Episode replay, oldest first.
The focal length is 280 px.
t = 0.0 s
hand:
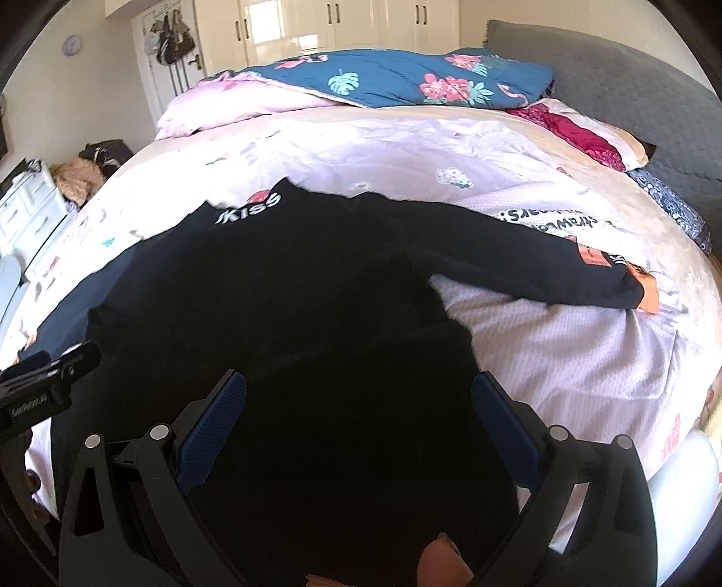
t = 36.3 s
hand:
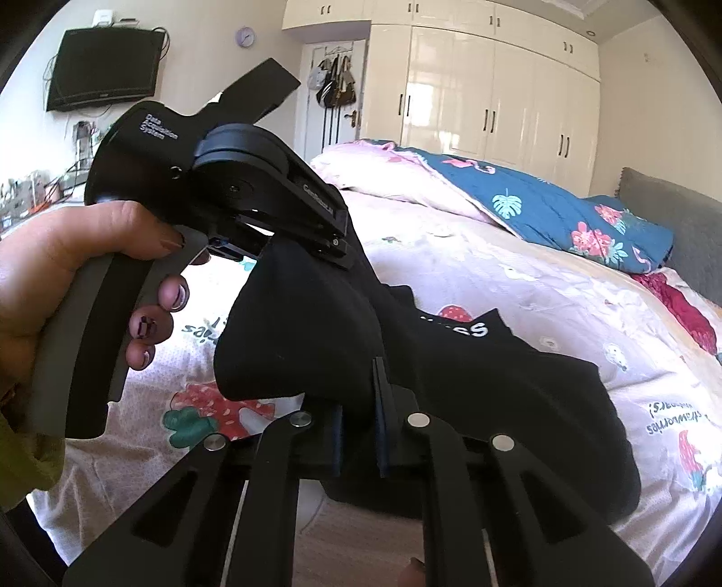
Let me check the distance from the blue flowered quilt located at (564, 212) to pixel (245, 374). 43.3 inches
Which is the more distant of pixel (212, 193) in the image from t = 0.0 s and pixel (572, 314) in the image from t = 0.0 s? Pixel (212, 193) in the image from t = 0.0 s
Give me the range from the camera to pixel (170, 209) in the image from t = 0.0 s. 15.8 inches
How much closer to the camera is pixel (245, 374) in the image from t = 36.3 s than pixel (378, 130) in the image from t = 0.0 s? 17.2 inches
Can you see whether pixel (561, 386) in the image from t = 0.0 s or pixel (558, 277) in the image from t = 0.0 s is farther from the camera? Pixel (558, 277) in the image from t = 0.0 s
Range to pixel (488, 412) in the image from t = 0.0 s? 3.7 inches
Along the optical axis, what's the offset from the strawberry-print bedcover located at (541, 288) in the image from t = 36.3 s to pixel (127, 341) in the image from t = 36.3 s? -14.7 inches
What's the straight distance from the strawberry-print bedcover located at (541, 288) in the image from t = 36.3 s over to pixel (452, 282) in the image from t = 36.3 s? 7.8 inches
